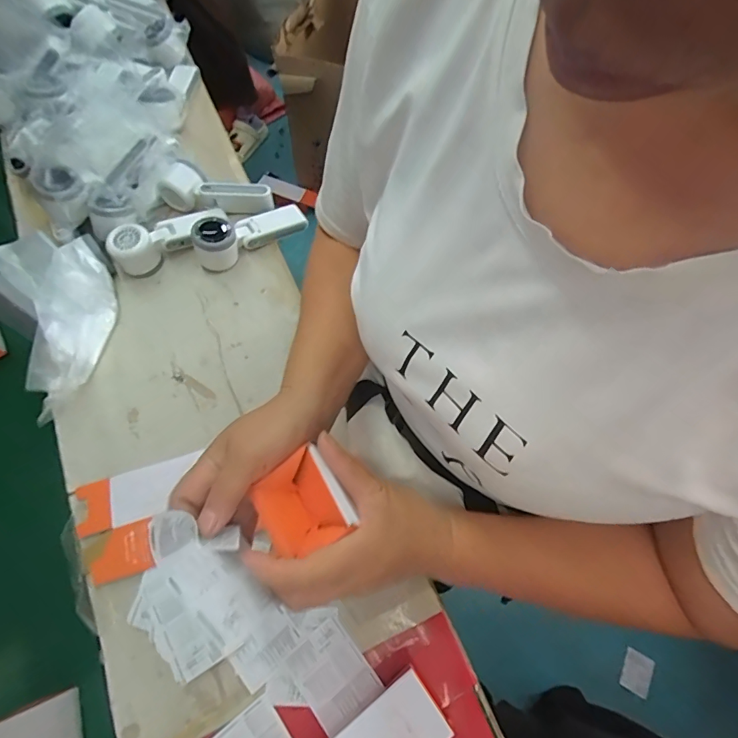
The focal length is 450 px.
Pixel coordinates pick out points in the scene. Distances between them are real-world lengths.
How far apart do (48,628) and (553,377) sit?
42.72 inches

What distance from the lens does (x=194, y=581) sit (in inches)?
9.94

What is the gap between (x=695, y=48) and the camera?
0.237 ft

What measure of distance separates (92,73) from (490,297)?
2.523 ft

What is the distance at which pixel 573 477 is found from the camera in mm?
207

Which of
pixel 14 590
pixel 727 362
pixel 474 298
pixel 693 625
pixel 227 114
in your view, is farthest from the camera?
pixel 227 114

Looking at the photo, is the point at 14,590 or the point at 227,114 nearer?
the point at 14,590

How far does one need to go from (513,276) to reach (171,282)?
568 millimetres

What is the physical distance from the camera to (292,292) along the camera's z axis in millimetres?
634

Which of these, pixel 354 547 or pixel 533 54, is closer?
pixel 533 54

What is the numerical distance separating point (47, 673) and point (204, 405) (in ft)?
2.425

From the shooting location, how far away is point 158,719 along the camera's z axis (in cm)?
44.3

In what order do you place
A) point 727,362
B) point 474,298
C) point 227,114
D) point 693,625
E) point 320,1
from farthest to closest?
point 227,114
point 320,1
point 693,625
point 474,298
point 727,362

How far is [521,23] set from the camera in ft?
0.591

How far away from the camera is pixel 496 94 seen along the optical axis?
0.629 feet

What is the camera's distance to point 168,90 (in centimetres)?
73.1

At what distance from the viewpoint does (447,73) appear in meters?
0.206

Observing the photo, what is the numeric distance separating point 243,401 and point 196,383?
68mm

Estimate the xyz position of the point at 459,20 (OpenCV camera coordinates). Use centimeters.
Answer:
(4.0, -15.5, 19.8)

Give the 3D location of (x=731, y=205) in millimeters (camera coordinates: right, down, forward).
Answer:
(119, -54, 146)

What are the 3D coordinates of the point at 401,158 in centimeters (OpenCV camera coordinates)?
(1.8, -11.3, 23.9)

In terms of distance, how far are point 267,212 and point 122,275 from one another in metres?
0.225

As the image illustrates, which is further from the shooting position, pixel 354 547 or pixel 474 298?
pixel 354 547
